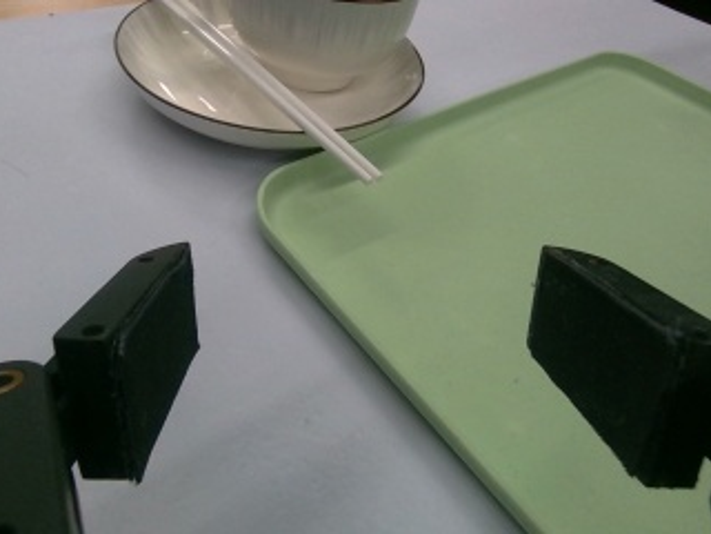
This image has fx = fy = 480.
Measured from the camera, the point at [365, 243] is 23.0cm away.
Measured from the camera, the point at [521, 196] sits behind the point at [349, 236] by 4.7cm.
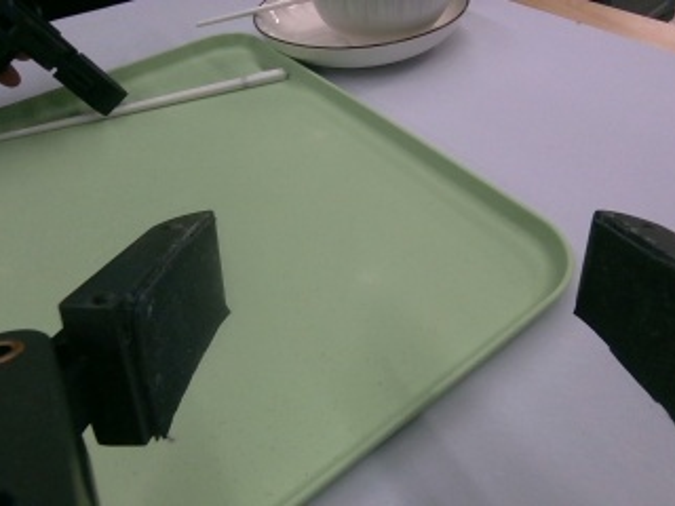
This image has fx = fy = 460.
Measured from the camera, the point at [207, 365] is 20.0cm away.
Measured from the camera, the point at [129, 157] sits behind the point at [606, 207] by 8.9cm.
